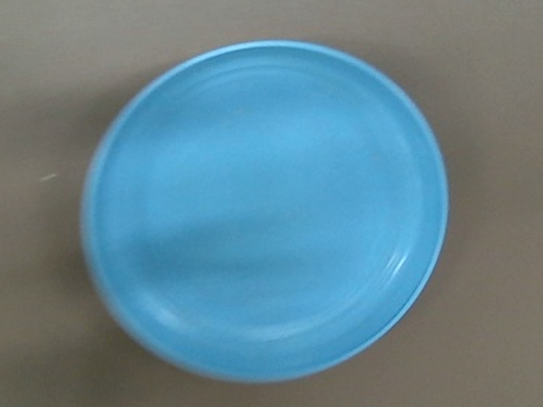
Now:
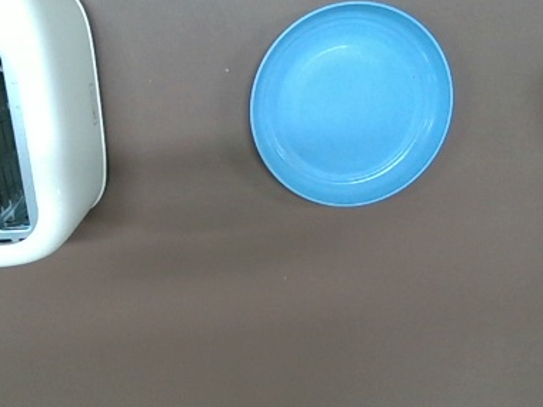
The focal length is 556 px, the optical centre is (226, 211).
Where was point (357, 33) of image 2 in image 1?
[268, 92]
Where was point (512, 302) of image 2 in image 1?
out of view
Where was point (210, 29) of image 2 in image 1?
[5, 110]
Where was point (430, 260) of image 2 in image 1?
out of view
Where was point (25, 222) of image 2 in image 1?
out of view
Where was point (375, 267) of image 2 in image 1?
out of view
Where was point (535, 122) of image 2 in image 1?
out of view
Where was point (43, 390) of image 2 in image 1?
out of view
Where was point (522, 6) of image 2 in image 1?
out of view
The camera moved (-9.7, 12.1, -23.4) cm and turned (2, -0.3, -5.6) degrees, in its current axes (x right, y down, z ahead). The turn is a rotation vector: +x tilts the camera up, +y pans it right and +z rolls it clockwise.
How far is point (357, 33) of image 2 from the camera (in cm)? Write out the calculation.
Same point in image 1: (268, 92)
Lens distortion: small
Without the rotation = (268, 92) rotated by (-2, 0.3, 5.6) degrees = (281, 117)
Disparity in y = 117 − 33 = 84 px
Pixels from centre = 117 − 211 = -94 px
Depth = (focal length × move down − pixels from centre × move ahead) ÷ disparity = (556 × 12.1 − (-94) × (-23.4)) ÷ 84 = (6727.6 − 2199.6) ÷ 84 = 4528 ÷ 84 = 53.9 cm
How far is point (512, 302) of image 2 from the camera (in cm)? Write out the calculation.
Same point in image 1: out of view, so can't triangulate
Depth ≈ 63.4 cm
